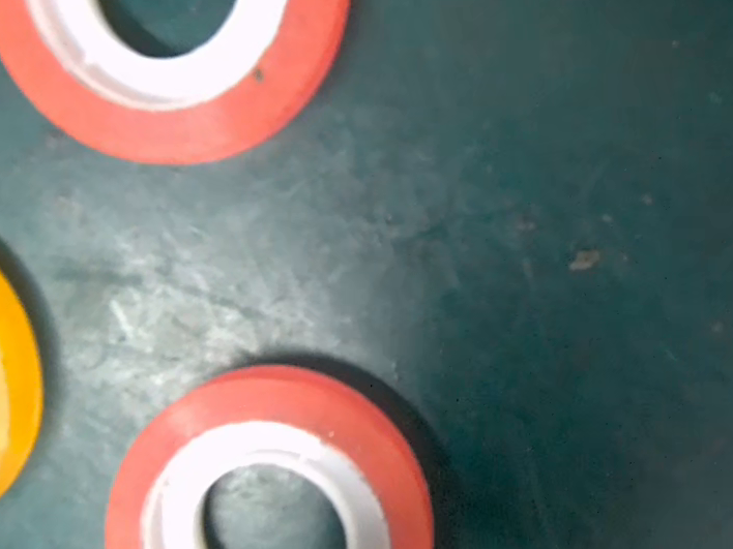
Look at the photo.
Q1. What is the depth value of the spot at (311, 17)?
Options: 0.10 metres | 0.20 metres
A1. 0.10 metres

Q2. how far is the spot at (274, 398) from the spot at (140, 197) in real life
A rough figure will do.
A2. 0.04 metres

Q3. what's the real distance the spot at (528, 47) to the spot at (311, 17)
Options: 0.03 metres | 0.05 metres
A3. 0.03 metres

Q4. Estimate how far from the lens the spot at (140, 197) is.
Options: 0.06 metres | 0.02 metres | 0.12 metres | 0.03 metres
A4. 0.12 metres

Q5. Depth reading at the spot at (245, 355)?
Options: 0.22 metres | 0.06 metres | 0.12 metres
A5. 0.12 metres

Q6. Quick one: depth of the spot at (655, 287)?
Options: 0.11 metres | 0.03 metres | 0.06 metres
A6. 0.11 metres

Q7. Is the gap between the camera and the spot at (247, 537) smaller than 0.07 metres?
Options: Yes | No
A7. No

